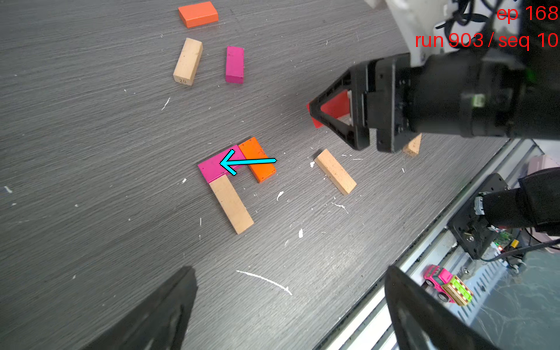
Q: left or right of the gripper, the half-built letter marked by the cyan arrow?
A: Left, I think.
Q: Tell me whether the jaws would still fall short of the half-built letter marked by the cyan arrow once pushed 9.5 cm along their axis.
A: Yes.
